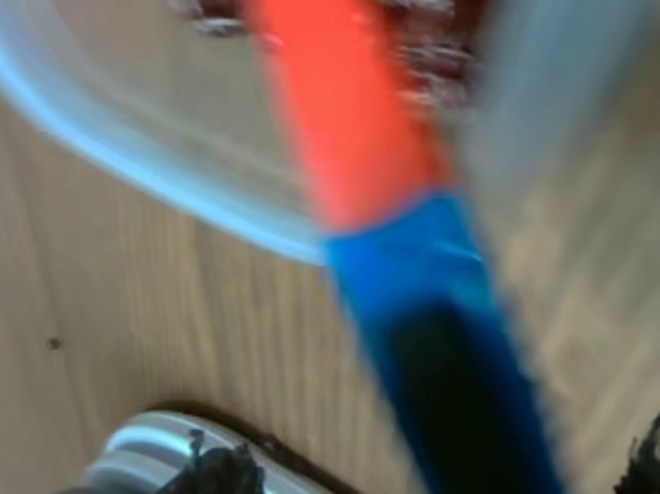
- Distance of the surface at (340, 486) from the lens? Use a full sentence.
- In this image, the depth of the surface at (340, 486) is roughly 28.2 centimeters.
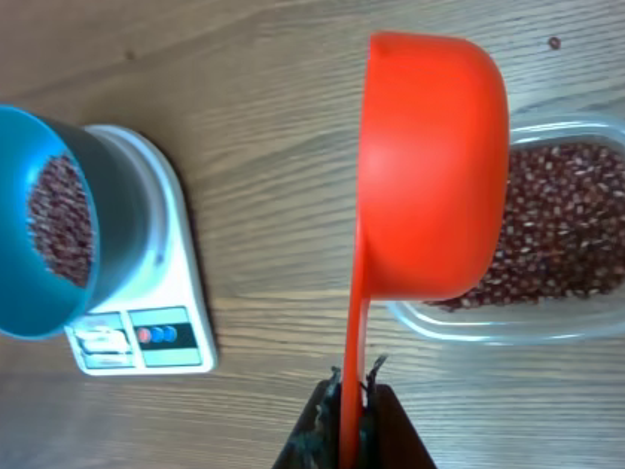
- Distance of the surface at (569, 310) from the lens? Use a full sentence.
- In this image, the depth of the surface at (569, 310) is roughly 26.6 centimeters.
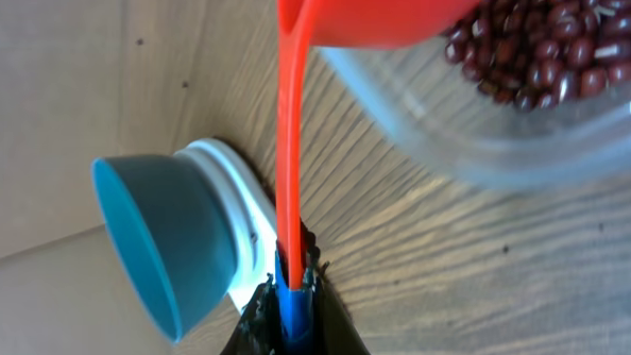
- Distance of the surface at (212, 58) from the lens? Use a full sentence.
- In this image, the depth of the surface at (212, 58) is roughly 29.5 centimeters.
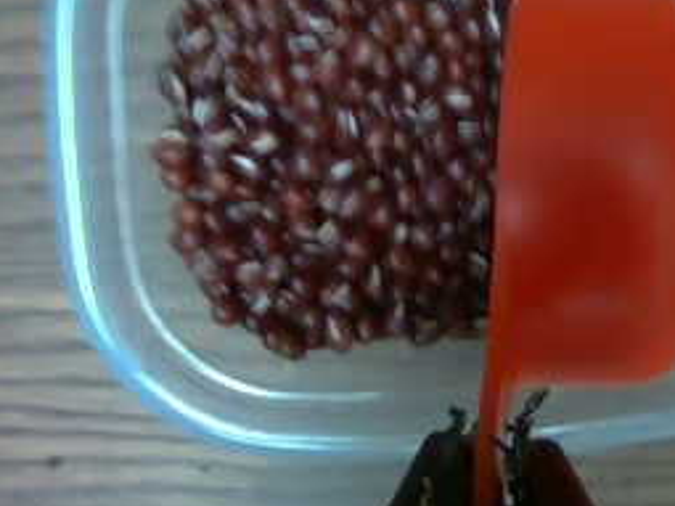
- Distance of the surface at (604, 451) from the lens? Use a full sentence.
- In this image, the depth of the surface at (604, 451) is roughly 22.8 centimeters.
